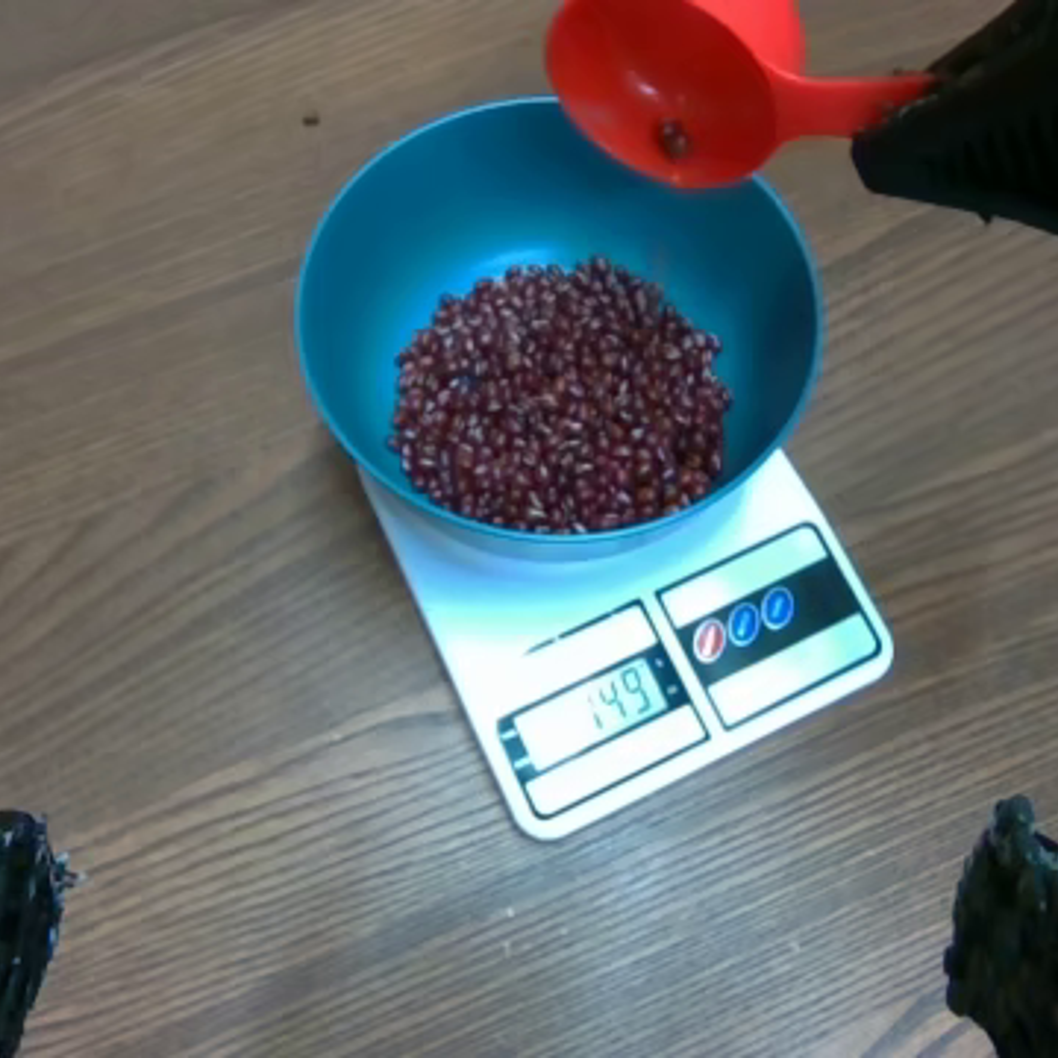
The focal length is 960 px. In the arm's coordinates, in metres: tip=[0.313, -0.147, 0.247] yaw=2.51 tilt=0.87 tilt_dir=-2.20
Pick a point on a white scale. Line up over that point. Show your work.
White scale: pixel (639, 659)
Going straight down, the gripper lands at: (512, 931)
Error right in the image ≈ 0.044 m
Error up in the image ≈ 0.090 m
Image right, in the arm's axes = (cos(yaw), sin(yaw)) = (cos(2.51), sin(2.51)) = (-0.807, 0.590)
Image up, in the arm's axes = (-sin(yaw), cos(yaw)) = (-0.590, -0.807)
Move = error right * image right + error up * image up = 0.044 * (-0.807, 0.590) + 0.090 * (-0.590, -0.807) = (-0.089, -0.047) m
Target = tip + move = (0.313, -0.147) + (-0.089, -0.047) = (0.224, -0.194) m
Length of the move = sqrt((-0.089)^2 + (-0.047)^2) = 0.101 m
Lined up already (within 0.02 m)? 0.101 >= 0.02, so no
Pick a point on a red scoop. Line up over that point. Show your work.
Red scoop: pixel (689, 92)
Going straight down, the gripper lands at: (512, 931)
Error right in the image ≈ 0.041 m
Error up in the image ≈ 0.193 m
Image right, in the arm's axes = (cos(yaw), sin(yaw)) = (cos(2.51), sin(2.51)) = (-0.807, 0.590)
Image up, in the arm's axes = (-sin(yaw), cos(yaw)) = (-0.590, -0.807)
Move = error right * image right + error up * image up = 0.041 * (-0.807, 0.590) + 0.193 * (-0.590, -0.807) = (-0.147, -0.132) m
Target = tip + move = (0.313, -0.147) + (-0.147, -0.132) = (0.166, -0.279) m
Length of the move = sqrt((-0.147)^2 + (-0.132)^2) = 0.198 m
Lined up already (within 0.02 m)? 0.198 >= 0.02, so no
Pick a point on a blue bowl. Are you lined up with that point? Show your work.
Blue bowl: pixel (495, 192)
Going straight down, the gripper lands at: (512, 931)
Error right in the image ≈ -0.011 m
Error up in the image ≈ 0.254 m
Image right, in the arm's axes = (cos(yaw), sin(yaw)) = (cos(2.51), sin(2.51)) = (-0.807, 0.590)
Image up, in the arm's axes = (-sin(yaw), cos(yaw)) = (-0.590, -0.807)
Move = error right * image right + error up * image up = -0.011 * (-0.807, 0.590) + 0.254 * (-0.590, -0.807) = (-0.141, -0.211) m
Target = tip + move = (0.313, -0.147) + (-0.141, -0.211) = (0.172, -0.358) m
Length of the move = sqrt((-0.141)^2 + (-0.211)^2) = 0.254 m
Lined up (within 0.02 m)? 0.254 >= 0.02, so no
